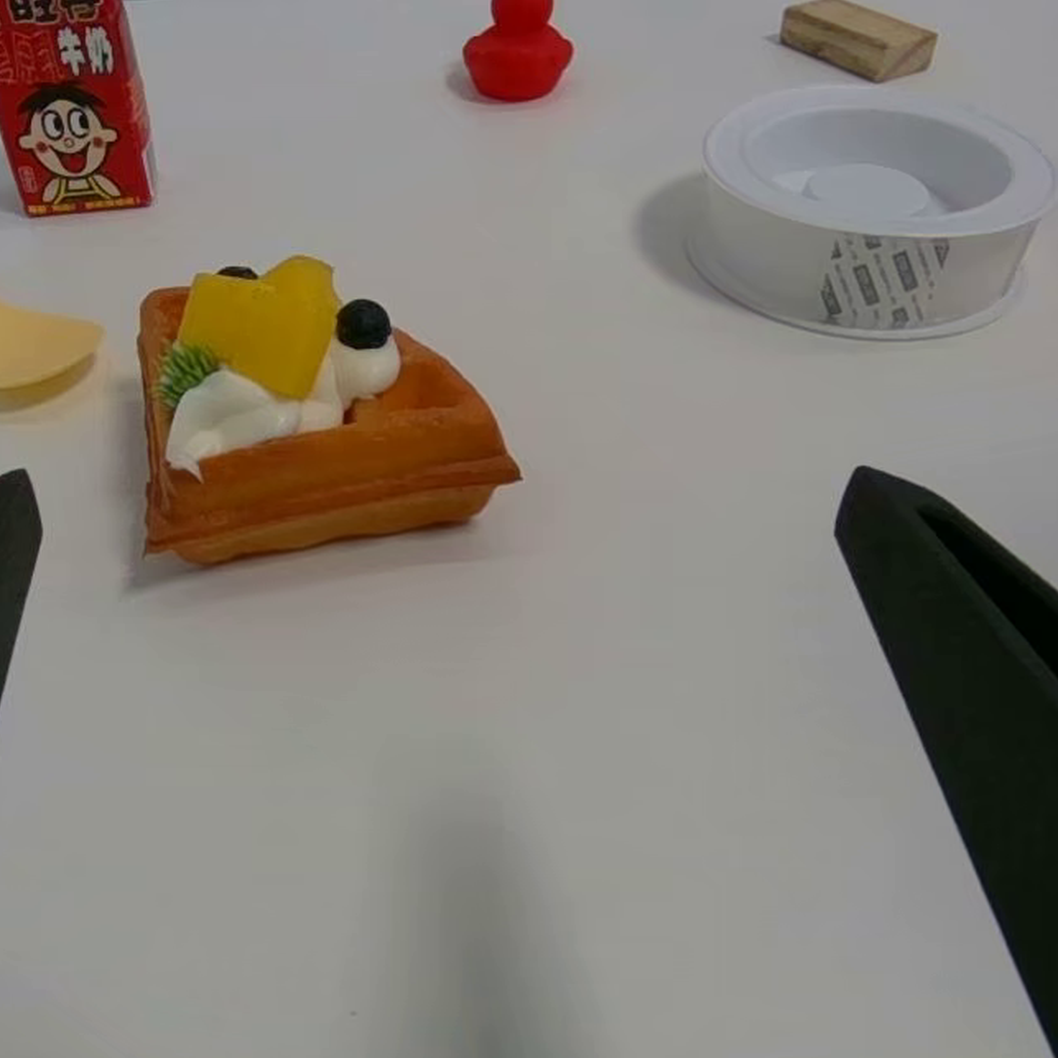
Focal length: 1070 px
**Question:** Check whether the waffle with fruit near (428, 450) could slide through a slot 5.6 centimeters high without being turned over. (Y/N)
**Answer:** Y

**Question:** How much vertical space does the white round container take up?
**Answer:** About 3.3 centimeters

